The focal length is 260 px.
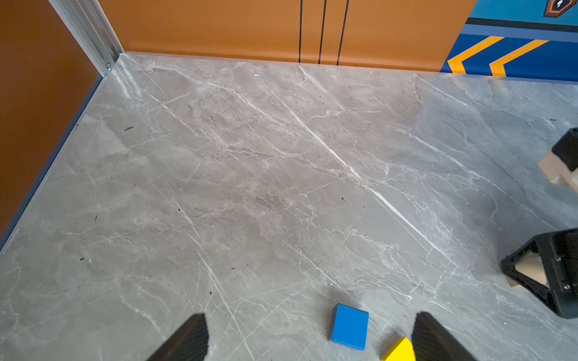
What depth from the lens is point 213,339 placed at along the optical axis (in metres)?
0.253

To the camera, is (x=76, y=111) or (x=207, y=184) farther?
(x=76, y=111)

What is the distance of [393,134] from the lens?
14.92 inches

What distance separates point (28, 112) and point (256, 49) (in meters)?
0.332

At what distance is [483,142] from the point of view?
1.215ft

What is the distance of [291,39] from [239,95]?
142mm

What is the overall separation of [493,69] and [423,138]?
0.259 m

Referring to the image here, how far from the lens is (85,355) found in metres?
0.251

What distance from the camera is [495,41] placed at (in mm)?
428

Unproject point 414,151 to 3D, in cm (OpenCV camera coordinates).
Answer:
(18.4, -4.0, 36.2)

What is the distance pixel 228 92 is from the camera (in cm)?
42.1

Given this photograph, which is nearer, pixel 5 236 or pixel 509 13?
pixel 5 236

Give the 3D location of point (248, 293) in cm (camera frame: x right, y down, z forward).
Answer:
(-4.1, 11.0, 27.2)

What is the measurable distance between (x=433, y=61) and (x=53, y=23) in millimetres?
619

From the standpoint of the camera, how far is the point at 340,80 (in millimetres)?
437

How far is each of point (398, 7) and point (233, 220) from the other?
0.400 meters

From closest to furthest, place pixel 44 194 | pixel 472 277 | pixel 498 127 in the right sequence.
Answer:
1. pixel 472 277
2. pixel 44 194
3. pixel 498 127

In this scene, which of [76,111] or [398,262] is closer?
[398,262]

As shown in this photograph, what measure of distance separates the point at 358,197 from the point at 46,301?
343 mm

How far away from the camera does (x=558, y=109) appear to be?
40.4 centimetres

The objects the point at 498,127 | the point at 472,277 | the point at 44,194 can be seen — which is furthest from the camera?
the point at 498,127

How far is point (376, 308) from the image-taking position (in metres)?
0.262

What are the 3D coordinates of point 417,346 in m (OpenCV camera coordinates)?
(0.046, 0.055, 0.088)
